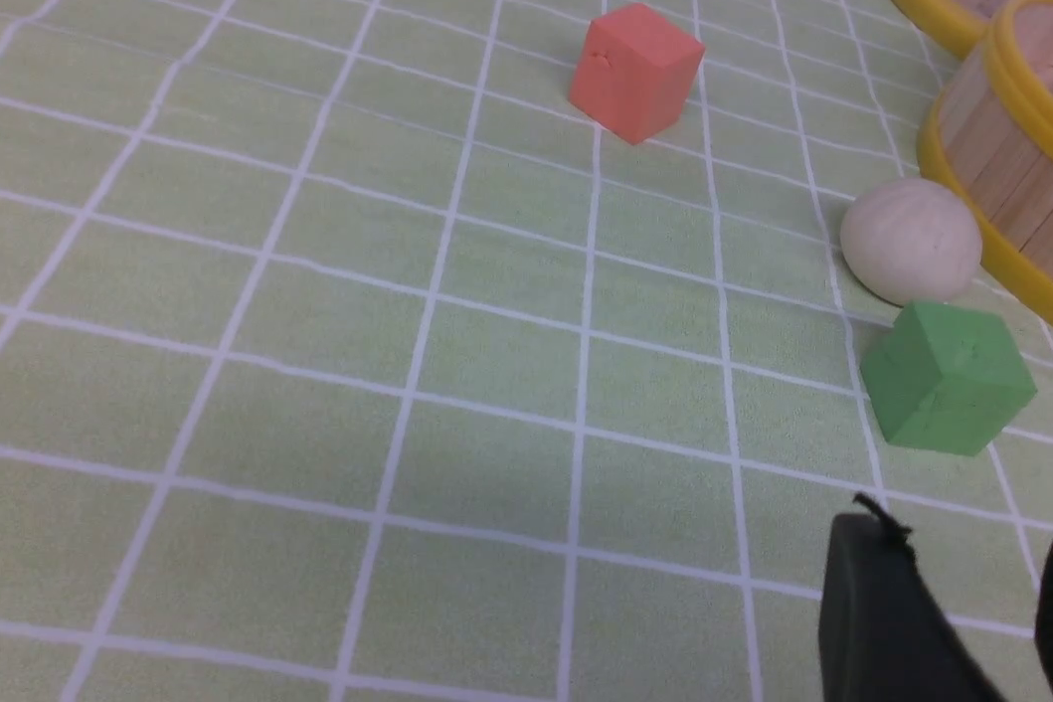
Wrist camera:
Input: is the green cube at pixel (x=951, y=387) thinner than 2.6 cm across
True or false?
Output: false
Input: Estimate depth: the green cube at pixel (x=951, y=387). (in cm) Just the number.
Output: 28
